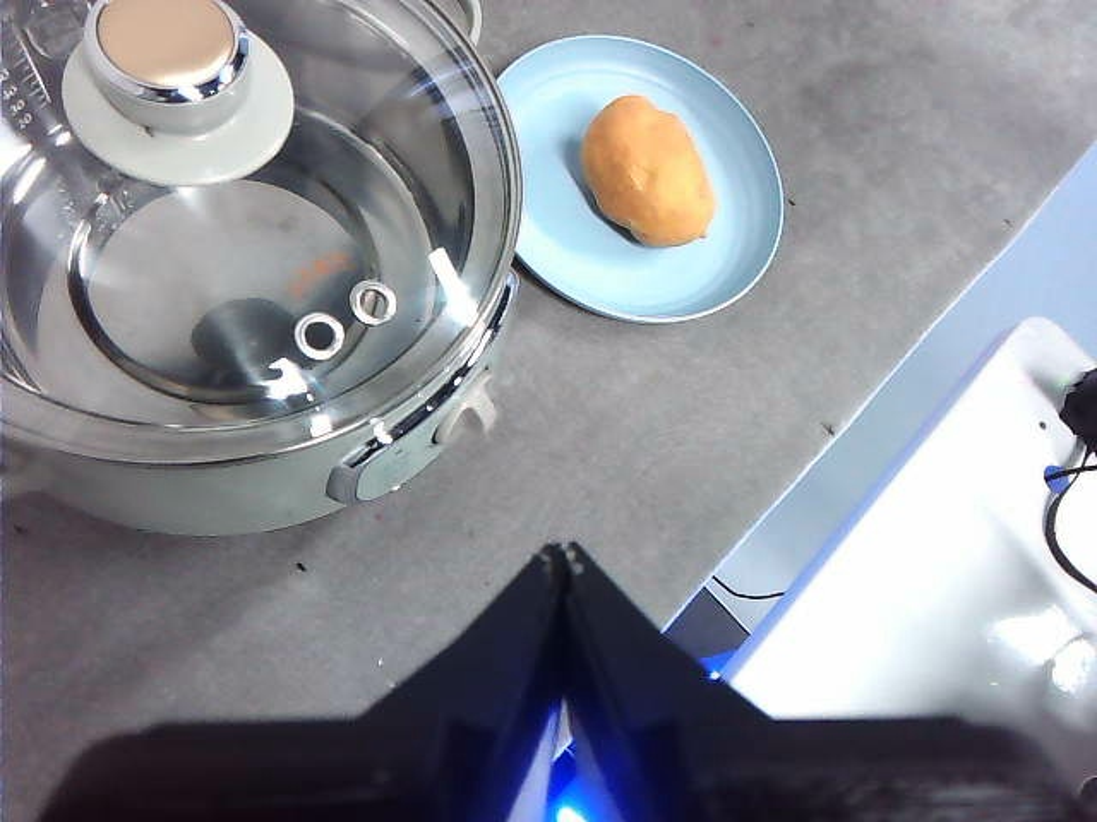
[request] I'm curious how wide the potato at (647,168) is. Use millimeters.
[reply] 69 mm
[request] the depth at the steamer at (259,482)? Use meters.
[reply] 0.283 m
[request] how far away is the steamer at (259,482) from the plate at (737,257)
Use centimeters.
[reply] 33.4 cm
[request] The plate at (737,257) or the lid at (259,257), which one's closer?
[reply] The lid
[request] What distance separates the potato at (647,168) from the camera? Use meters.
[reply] 0.451 m
